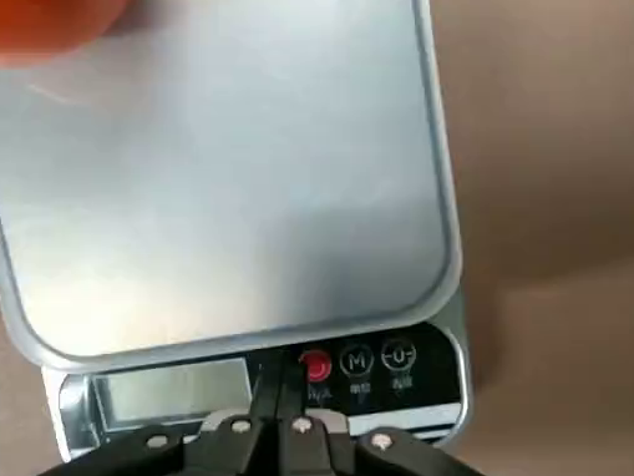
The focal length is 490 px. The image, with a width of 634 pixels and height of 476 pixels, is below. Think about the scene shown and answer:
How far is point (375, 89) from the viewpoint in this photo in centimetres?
14.1

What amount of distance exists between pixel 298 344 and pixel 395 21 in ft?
0.352

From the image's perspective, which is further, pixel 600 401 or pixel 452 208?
pixel 600 401

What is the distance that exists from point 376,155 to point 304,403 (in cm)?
7.3

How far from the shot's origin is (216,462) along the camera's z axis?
0.309ft

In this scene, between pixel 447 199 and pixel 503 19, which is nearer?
pixel 447 199

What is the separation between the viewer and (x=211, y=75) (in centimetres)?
14.2

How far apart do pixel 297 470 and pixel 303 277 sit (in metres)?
0.068

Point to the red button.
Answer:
[315, 365]

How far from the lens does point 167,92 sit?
0.142m

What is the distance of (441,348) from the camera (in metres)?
0.169

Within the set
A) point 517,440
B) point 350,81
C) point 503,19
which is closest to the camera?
point 350,81

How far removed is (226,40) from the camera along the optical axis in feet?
0.460

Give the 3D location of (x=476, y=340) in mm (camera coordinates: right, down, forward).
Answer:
(62, 40, 188)

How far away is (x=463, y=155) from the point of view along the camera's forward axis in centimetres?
17.9

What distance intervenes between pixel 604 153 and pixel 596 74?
2.9 cm

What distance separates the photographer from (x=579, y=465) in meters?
0.194

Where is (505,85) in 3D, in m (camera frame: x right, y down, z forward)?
(0.069, -0.056, 0.176)
